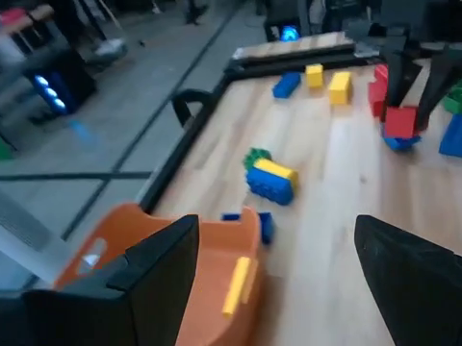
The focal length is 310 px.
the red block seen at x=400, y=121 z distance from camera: 33.0 centimetres
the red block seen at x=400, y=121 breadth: 3.0 centimetres
